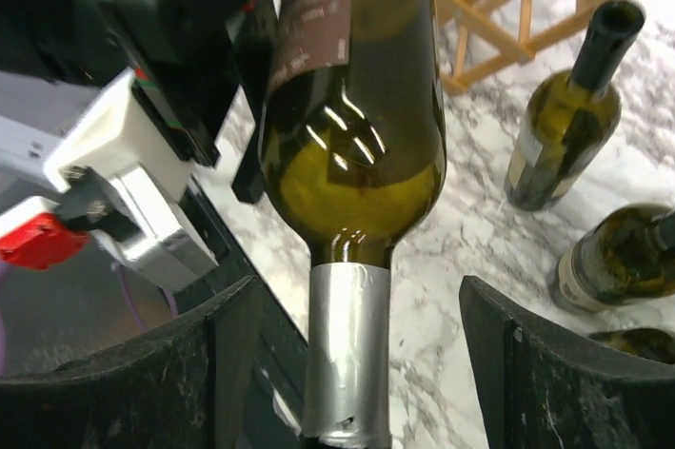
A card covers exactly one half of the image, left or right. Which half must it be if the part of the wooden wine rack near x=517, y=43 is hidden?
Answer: Right
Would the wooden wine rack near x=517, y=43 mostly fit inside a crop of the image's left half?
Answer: No
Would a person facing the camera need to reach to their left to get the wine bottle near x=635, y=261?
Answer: Yes
